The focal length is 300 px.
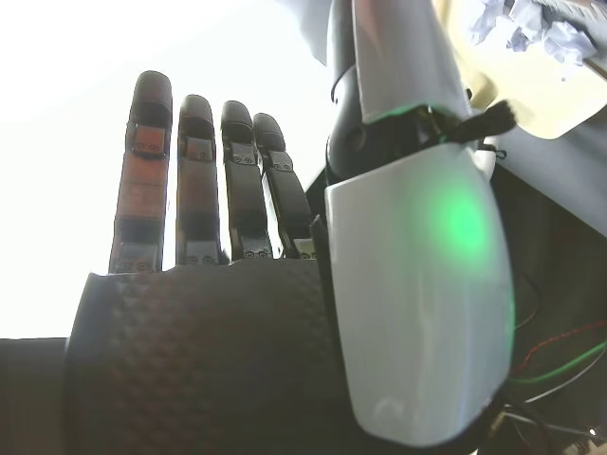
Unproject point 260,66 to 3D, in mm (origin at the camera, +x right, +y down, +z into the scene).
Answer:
(-66, -261, 436)

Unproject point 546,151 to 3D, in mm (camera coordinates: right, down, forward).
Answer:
(353, -136, 423)

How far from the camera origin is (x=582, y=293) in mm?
571

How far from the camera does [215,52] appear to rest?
0.398 metres

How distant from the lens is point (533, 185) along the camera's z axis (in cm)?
59.6

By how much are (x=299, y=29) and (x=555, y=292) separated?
0.688 metres

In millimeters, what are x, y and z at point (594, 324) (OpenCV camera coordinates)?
(570, 159, 560)

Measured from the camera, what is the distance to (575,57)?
0.683 feet

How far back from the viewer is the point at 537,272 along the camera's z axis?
616 mm

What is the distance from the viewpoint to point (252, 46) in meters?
0.414

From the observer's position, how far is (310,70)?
475 millimetres

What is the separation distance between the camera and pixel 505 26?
24.0cm

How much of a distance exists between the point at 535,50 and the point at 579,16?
0.050 metres

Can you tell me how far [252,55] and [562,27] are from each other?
0.358m

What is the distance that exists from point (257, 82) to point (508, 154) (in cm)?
46.6

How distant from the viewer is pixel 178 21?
1.171 ft
